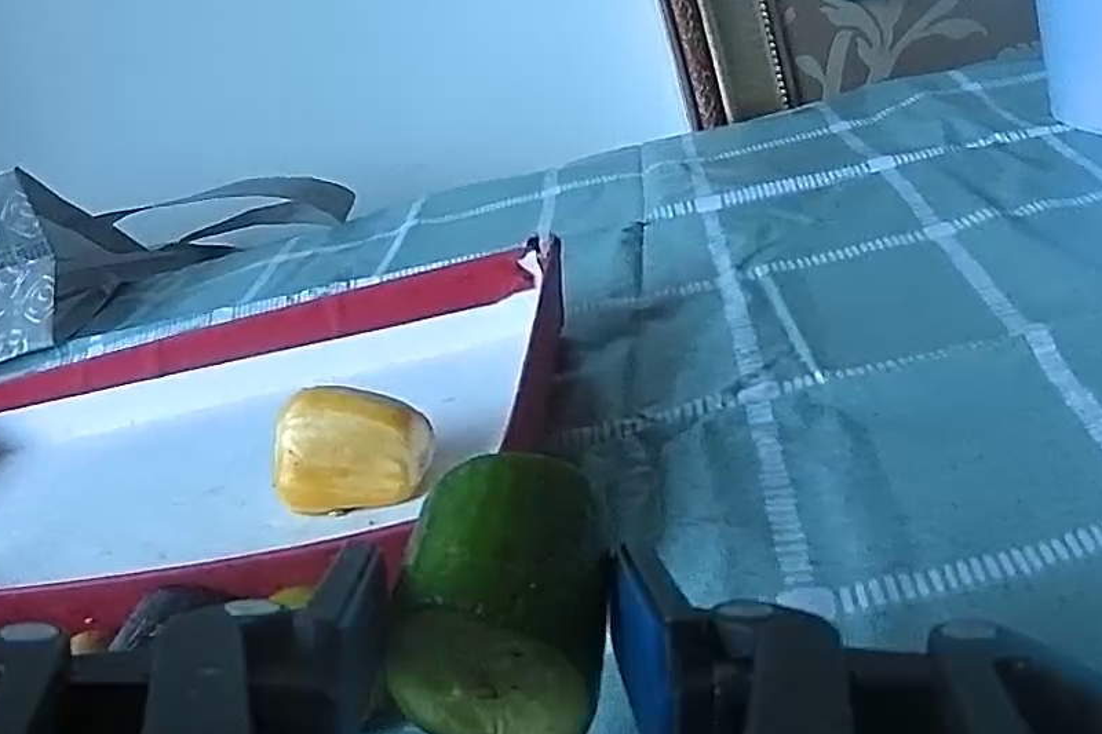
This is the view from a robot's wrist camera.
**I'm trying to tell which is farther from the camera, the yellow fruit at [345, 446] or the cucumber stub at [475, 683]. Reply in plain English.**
For the yellow fruit at [345, 446] versus the cucumber stub at [475, 683], the deeper object is the yellow fruit.

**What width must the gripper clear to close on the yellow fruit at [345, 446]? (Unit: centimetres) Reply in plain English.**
Edge to edge, the yellow fruit at [345, 446] spans 5.0 centimetres.

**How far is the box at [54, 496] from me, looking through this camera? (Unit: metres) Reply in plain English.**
The depth of the box at [54, 496] is 0.387 metres.

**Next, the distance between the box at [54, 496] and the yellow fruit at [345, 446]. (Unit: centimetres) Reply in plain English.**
A straight line from the box at [54, 496] to the yellow fruit at [345, 446] would be 15.9 centimetres long.

